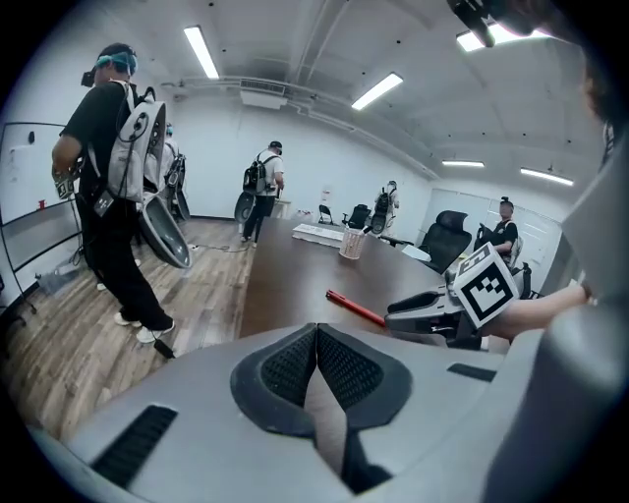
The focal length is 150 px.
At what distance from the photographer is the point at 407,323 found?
193 mm

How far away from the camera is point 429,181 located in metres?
4.539

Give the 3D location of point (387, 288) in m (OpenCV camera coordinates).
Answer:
(0.207, 0.109, 0.398)

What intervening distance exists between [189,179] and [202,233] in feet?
5.648

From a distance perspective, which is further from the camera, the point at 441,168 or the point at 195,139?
the point at 441,168

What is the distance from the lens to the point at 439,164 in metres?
4.157

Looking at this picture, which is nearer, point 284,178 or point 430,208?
point 284,178

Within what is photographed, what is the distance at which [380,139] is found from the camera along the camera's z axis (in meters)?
3.134

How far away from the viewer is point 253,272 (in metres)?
0.338

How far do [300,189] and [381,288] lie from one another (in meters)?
3.641

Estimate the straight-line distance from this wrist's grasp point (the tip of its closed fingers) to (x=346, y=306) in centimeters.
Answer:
19.9

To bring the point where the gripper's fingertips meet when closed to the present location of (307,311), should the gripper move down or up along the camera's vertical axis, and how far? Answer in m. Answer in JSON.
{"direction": "down", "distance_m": 0.059}

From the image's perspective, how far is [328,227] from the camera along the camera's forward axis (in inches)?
42.95

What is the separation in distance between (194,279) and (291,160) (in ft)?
10.716

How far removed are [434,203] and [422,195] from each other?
1.822ft

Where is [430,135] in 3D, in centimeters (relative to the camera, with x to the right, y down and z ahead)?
(343.7, -346.1, 309.0)

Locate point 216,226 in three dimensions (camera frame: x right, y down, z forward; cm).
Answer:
(-217.3, -53.3, 289.7)

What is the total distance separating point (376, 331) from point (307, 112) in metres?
4.055

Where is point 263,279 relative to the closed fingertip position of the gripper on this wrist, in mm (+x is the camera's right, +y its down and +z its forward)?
(-125, 12, 213)

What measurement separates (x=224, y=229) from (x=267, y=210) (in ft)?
4.355

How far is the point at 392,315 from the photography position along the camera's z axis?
8.55 inches

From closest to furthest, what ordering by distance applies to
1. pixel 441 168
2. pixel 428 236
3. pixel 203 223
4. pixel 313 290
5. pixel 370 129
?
pixel 313 290 → pixel 428 236 → pixel 203 223 → pixel 370 129 → pixel 441 168

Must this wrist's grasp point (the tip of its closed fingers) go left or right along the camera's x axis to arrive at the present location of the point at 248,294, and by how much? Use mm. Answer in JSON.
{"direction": "left", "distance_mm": 138}

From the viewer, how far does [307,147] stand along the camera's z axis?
323.7cm

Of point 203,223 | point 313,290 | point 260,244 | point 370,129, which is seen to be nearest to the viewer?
point 313,290

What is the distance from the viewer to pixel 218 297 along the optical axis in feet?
3.847

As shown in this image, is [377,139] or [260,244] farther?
[377,139]
